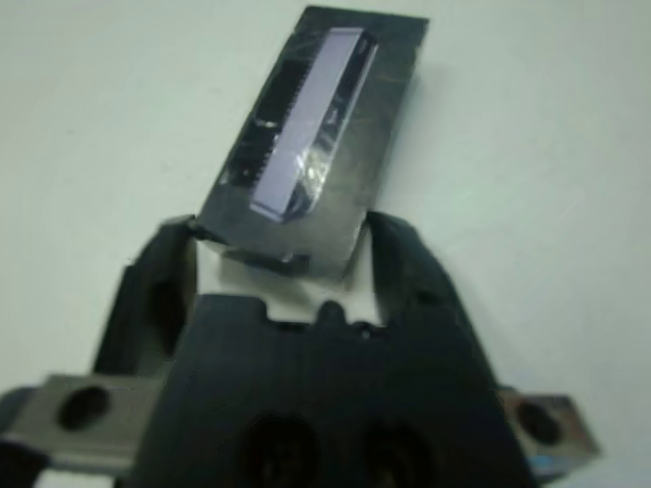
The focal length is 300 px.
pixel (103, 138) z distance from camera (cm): 15
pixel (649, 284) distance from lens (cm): 10
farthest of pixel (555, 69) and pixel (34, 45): pixel (34, 45)
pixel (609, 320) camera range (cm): 10
